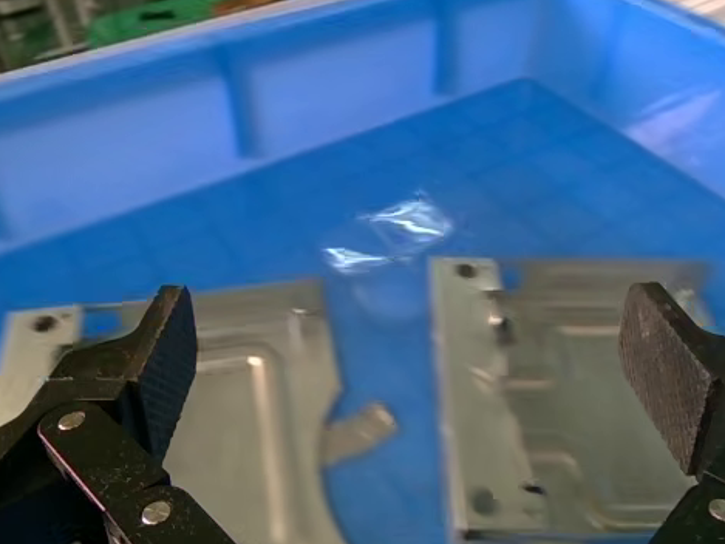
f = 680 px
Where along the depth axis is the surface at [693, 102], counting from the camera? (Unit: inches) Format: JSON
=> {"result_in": 13.4}
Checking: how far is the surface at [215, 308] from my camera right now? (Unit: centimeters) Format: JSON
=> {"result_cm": 28.4}
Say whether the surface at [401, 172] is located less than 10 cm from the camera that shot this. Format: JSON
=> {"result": false}
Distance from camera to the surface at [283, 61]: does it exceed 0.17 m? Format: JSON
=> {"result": true}
